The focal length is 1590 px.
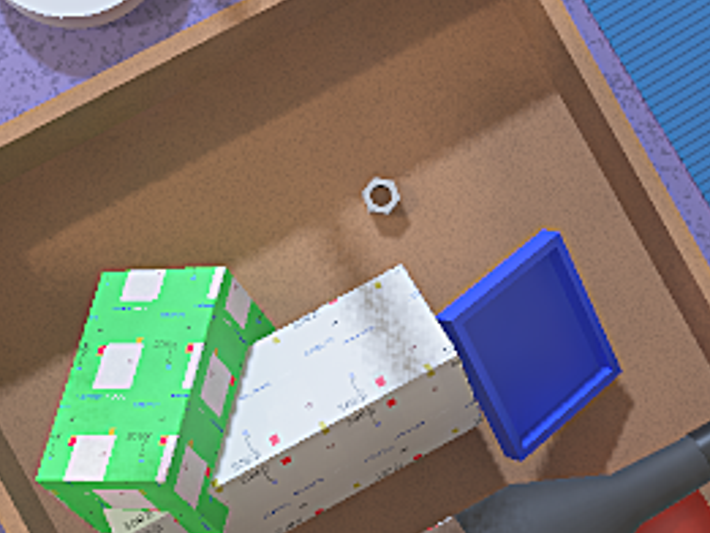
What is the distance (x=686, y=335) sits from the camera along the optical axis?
36.69 inches

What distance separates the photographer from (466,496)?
0.920 meters

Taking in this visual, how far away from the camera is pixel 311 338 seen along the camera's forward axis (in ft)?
2.826

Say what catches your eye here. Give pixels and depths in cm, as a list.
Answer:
- tray (531, 344): 89.4 cm

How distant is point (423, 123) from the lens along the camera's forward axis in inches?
37.30

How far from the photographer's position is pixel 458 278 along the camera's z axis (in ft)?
3.071

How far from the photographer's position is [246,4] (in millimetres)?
882

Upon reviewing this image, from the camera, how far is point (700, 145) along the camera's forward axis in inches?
73.36

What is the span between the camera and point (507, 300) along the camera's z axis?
881 millimetres
